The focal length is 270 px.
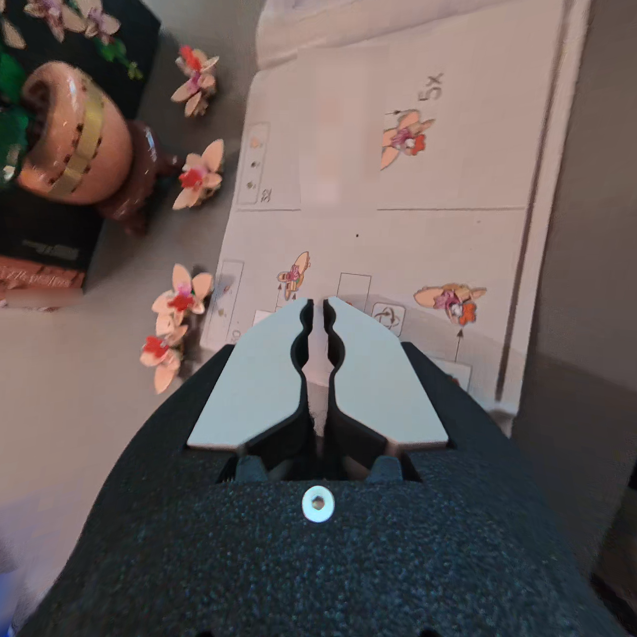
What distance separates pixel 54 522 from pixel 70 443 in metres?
0.069

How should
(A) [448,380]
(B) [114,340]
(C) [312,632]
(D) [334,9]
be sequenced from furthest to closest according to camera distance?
(B) [114,340]
(D) [334,9]
(A) [448,380]
(C) [312,632]

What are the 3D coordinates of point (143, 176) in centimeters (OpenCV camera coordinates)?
(-12.6, -10.2, 19.2)

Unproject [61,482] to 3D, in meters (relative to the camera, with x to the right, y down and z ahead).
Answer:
(-0.227, 0.145, 0.236)

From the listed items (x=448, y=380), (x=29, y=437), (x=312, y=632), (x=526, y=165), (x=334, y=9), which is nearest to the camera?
(x=312, y=632)

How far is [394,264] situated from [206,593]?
0.428ft

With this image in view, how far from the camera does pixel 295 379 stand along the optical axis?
0.266 feet

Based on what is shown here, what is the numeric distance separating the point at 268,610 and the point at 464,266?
130 millimetres

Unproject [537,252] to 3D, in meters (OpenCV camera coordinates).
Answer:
(0.092, -0.027, 0.112)

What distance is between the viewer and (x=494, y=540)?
0.045 m

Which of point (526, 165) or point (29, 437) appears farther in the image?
point (29, 437)

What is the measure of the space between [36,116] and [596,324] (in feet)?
0.993

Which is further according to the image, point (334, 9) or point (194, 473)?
point (334, 9)

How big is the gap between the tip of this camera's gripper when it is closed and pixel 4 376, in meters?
0.398

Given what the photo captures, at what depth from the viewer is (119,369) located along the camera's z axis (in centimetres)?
21.9

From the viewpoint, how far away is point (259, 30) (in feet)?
0.620

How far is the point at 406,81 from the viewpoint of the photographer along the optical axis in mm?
143

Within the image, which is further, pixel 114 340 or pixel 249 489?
pixel 114 340

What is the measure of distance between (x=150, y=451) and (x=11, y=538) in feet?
1.224

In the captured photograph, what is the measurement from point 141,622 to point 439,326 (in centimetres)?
12.4

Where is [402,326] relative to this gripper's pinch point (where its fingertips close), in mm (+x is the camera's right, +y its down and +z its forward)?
(41, 13, -13)

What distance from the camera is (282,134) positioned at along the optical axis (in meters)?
0.174

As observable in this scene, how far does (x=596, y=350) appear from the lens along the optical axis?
101 mm

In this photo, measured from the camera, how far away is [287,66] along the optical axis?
17.8 cm

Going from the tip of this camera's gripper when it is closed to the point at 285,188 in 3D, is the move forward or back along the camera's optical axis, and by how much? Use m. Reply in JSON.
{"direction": "forward", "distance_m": 0.025}

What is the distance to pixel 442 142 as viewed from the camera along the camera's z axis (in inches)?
5.22

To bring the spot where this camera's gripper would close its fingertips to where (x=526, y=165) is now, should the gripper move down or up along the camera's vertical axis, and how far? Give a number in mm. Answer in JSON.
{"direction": "up", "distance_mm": 58}
